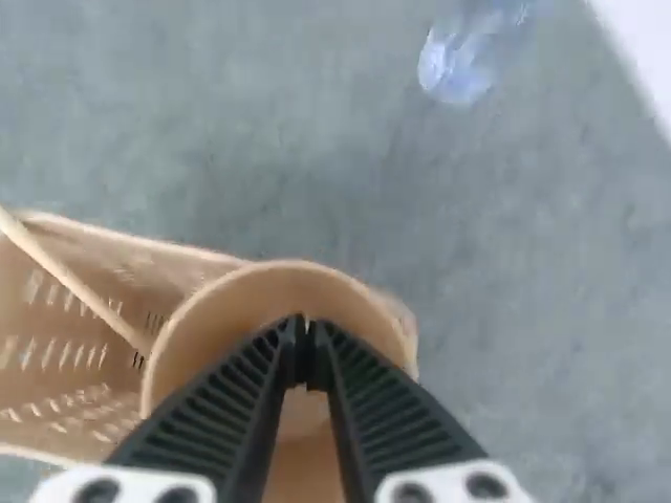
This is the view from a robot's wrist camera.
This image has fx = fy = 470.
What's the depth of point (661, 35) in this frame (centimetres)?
40

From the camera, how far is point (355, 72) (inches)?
15

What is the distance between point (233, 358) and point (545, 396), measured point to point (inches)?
11

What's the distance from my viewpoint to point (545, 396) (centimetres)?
33

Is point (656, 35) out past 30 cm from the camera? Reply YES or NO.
YES

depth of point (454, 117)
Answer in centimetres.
37

